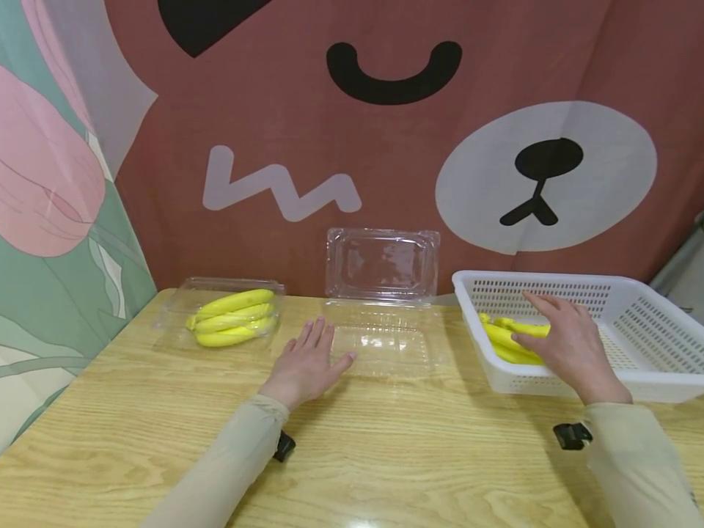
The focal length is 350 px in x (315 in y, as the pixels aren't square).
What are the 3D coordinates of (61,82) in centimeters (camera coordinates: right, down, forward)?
(-43.2, -30.0, 49.2)

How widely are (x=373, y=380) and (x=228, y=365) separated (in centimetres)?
24.6

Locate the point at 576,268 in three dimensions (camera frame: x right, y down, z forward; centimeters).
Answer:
(41.5, 0.9, 67.0)

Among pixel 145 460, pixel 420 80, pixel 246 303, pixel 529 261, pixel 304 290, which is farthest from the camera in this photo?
pixel 304 290

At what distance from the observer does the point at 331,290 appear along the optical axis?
2.225 ft

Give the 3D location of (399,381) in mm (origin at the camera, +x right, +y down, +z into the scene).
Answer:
(75, 210, 563)

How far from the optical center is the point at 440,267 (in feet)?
2.174

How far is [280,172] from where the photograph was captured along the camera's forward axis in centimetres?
58.6

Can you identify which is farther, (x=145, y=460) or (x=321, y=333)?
(x=321, y=333)

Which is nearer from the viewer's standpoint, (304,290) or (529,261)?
(529,261)

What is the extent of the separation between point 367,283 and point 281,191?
0.257 metres

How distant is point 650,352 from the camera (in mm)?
608

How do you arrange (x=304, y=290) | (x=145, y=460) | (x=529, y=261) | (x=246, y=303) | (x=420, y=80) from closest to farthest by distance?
1. (x=145, y=460)
2. (x=420, y=80)
3. (x=246, y=303)
4. (x=529, y=261)
5. (x=304, y=290)

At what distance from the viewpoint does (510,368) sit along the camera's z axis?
0.487 m

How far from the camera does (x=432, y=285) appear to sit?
66.8cm

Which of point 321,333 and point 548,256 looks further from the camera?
point 548,256

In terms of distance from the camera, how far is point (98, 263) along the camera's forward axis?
56.9 cm

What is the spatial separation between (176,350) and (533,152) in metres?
0.705

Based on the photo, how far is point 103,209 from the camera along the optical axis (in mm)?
570

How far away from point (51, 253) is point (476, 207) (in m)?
0.676

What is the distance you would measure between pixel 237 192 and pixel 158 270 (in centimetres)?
30.1

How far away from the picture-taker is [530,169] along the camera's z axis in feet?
1.885

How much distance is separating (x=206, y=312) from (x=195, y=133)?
1.115 feet
